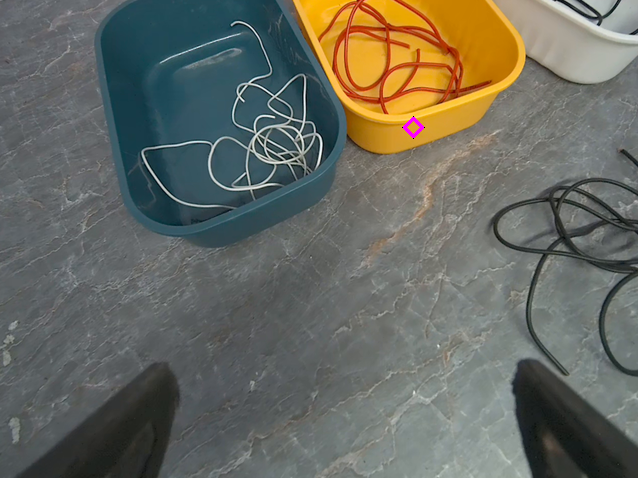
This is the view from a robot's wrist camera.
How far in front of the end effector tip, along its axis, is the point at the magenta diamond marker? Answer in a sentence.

The point at the magenta diamond marker is 7.9 in ahead.

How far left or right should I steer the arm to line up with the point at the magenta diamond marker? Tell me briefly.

Best guess: 2.5 in to the right.

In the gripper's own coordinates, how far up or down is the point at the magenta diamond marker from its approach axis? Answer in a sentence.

I'd say 0.3 in up.

